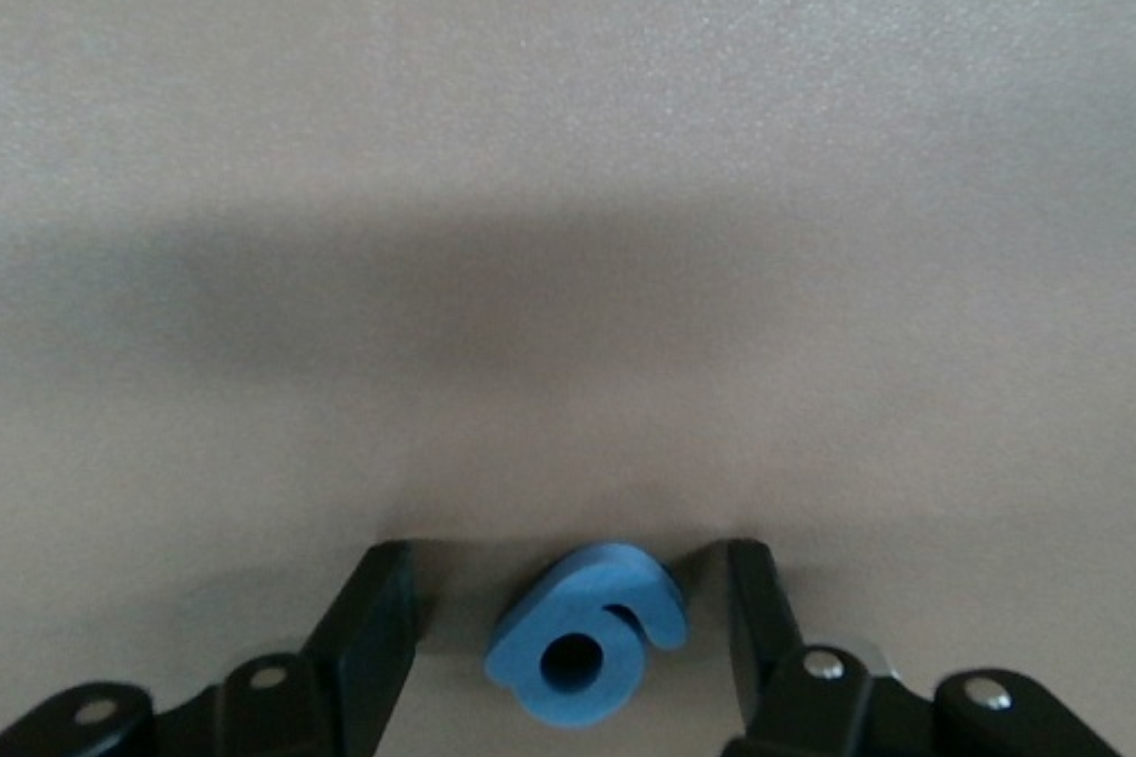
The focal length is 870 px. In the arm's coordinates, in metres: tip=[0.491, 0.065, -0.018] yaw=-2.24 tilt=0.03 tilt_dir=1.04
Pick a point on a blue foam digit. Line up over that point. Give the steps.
Blue foam digit: at (607, 600)
Spot straight below the gripper: (567, 585)
Error right in the picture ≈ 0.008 m
Error up in the picture ≈ 0.008 m
Picture right, in the arm's axes = (cos(yaw), sin(yaw)) = (cos(-2.24), sin(-2.24)) = (-0.620, -0.784)
Picture up, in the arm's axes = (-sin(yaw), cos(yaw)) = (0.784, -0.620)
Move = error right × picture right + error up × picture up = 0.008 × (-0.620, -0.784) + 0.008 × (0.784, -0.620) = (0.001, -0.011) m
New position = tip + move = (0.491, 0.065) + (0.001, -0.011) = (0.492, 0.054) m
Distance to move = √(0.001² + (-0.011)²) = 0.011 m
Lined up before moving (within 0.02 m)? 0.011 < 0.02, so yes
